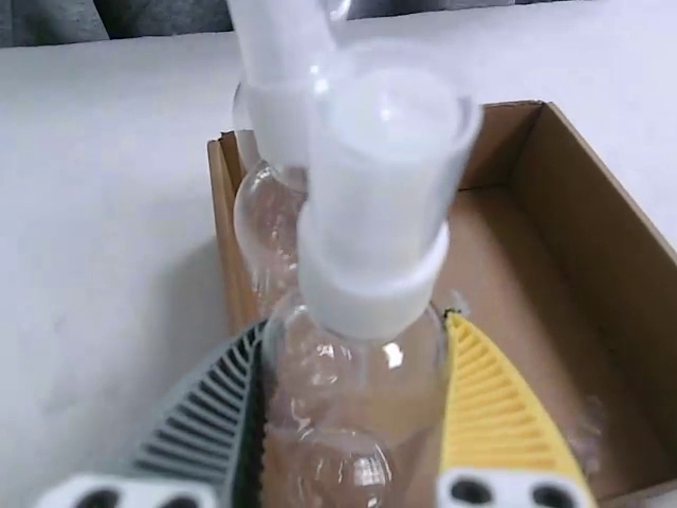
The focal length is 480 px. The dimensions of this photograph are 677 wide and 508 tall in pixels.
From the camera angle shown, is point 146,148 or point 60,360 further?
point 146,148

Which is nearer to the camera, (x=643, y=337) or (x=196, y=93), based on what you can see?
(x=643, y=337)

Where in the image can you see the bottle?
[349, 402]

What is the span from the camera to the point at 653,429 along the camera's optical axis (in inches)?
7.46

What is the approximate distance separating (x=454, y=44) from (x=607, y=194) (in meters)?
0.250

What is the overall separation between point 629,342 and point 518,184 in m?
0.100

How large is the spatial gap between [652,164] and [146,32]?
0.365m

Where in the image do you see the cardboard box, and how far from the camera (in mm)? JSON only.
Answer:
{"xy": [592, 212], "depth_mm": 207}

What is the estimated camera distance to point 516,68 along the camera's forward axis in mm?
378

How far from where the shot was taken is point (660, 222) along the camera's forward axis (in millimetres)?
271

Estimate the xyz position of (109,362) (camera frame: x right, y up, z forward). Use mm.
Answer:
(-95, -44, 197)

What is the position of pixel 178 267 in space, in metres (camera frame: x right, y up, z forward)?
(-0.078, -0.006, 0.231)

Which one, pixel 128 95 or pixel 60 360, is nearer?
pixel 60 360

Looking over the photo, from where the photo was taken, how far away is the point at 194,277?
22.8cm

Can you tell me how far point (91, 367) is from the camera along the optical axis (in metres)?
0.195

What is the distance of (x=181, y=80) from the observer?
1.114ft

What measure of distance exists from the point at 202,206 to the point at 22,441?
134 millimetres

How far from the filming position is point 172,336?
20.7 centimetres

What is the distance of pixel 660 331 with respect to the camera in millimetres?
180
